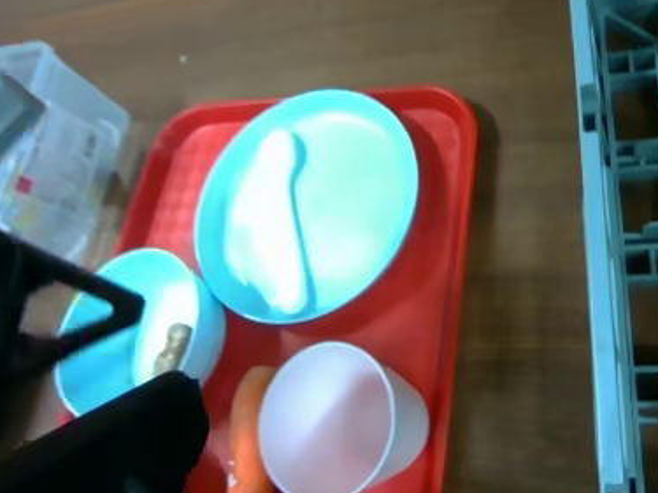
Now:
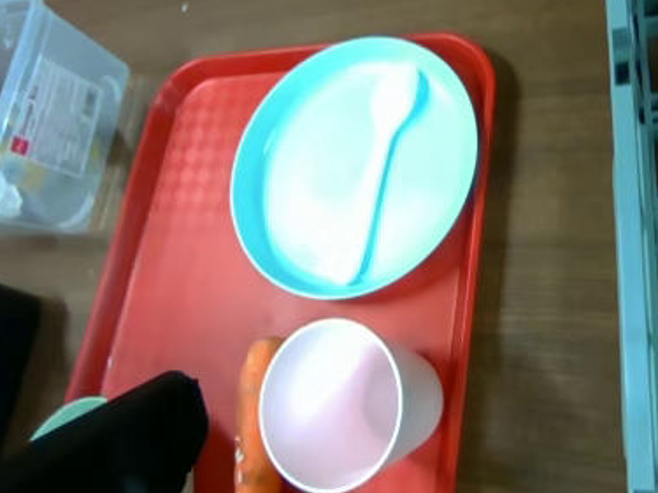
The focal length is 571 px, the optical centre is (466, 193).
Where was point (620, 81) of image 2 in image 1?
[587, 129]
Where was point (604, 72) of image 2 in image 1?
[574, 122]
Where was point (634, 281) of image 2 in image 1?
[602, 300]
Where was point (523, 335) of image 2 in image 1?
[505, 361]
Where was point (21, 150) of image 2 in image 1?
[25, 189]
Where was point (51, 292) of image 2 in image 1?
[39, 328]
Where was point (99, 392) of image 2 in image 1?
hidden
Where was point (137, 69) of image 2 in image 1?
[136, 115]
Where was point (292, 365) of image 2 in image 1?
[289, 388]
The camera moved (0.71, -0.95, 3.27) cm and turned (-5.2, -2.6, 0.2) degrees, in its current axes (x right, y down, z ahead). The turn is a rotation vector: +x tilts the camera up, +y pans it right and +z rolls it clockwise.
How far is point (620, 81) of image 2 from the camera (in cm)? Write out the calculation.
Match in image 1: (587, 129)
Lens distortion: small
Corrected for the turn = (587, 129) rotated by (5.2, 2.6, -0.2) degrees = (616, 74)
Disparity in y = 74 − 81 = -7 px, too small to triangulate
Estimated depth ≈ 25.6 cm
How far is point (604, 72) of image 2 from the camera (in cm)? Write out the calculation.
Match in image 1: (574, 122)
Lens distortion: small
Corrected for the turn = (574, 122) rotated by (5.2, 2.6, -0.2) degrees = (603, 67)
Disparity in y = 67 − 72 = -5 px, too small to triangulate
Estimated depth ≈ 36.2 cm
